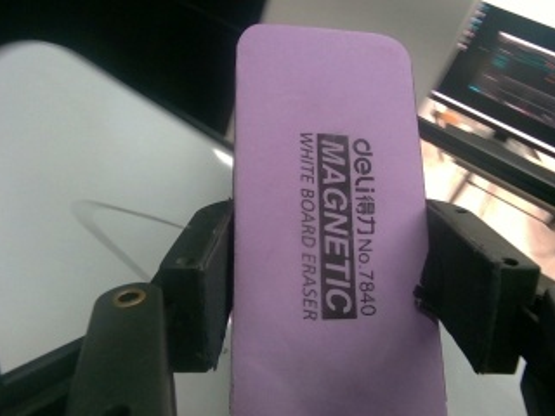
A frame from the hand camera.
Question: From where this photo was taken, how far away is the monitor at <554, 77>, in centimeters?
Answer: 130 cm

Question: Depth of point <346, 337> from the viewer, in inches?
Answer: 3 in

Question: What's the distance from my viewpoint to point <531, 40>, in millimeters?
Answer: 1323 mm

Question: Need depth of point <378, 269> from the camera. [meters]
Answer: 0.09 m

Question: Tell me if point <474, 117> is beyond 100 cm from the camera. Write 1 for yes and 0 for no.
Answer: 1

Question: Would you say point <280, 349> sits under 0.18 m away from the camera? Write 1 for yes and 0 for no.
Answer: 1

